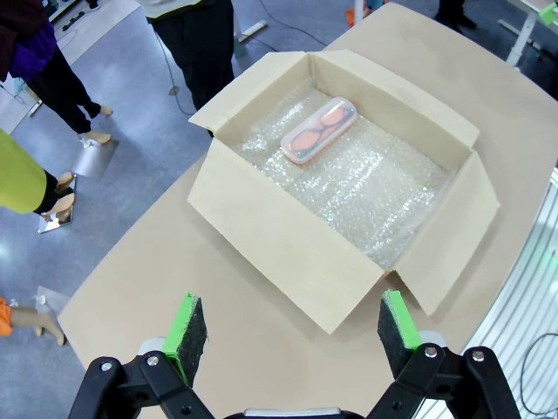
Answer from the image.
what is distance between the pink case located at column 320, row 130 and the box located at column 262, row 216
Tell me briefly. roughly 20.9 cm
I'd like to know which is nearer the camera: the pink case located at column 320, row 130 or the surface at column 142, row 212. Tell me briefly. Closer: the pink case located at column 320, row 130
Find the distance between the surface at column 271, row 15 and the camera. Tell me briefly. Approximately 211.2 cm.
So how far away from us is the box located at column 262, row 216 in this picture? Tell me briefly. Approximately 47.4 cm.
